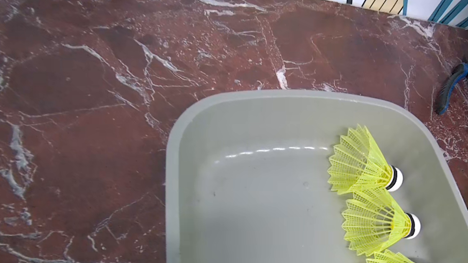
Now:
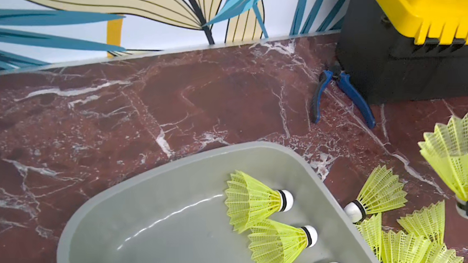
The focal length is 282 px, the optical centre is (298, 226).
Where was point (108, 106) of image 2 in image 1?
[239, 25]
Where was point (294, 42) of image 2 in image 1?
[434, 26]
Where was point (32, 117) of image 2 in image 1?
[170, 11]
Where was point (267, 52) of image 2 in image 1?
[404, 27]
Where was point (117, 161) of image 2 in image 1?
[235, 80]
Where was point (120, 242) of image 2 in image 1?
[219, 156]
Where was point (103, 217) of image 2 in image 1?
[217, 121]
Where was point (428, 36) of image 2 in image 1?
out of view
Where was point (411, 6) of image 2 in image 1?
out of view
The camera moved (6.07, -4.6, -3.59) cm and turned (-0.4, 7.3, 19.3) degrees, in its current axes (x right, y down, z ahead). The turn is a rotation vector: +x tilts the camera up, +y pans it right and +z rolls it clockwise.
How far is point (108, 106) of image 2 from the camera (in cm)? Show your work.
Same point in image 1: (239, 25)
Lens distortion: small, but non-square pixels can throw off triangulation
Depth ≈ 37.5 cm
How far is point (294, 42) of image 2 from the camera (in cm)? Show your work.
Same point in image 1: (434, 26)
Lens distortion: small, but non-square pixels can throw off triangulation
Depth ≈ 53.7 cm
